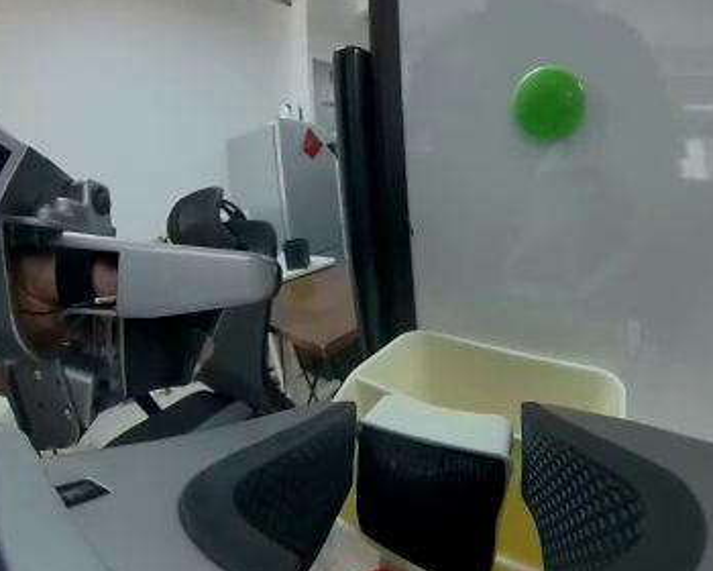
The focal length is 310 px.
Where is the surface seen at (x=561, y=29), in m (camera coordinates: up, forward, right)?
(0.125, 0.097, 0.092)

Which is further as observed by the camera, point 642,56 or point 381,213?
point 381,213

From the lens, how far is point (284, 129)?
79.17 inches

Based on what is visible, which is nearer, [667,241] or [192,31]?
[667,241]

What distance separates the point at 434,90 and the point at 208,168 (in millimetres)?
2698

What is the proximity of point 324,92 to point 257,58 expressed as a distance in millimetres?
694

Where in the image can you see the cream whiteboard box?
(483, 351)

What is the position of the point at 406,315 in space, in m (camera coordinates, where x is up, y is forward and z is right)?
(-0.021, 0.210, 0.033)

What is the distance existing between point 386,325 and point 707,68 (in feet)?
0.772

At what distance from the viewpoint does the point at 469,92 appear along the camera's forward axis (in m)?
0.141

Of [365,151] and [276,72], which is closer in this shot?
[365,151]

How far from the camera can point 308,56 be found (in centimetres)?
248.0

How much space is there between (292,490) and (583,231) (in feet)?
0.522

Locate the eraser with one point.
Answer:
(430,516)

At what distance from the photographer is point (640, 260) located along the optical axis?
108 mm

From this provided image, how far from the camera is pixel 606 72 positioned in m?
0.090

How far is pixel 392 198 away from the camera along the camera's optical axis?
184mm

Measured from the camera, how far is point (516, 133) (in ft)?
0.432

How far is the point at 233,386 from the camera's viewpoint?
3.785 ft
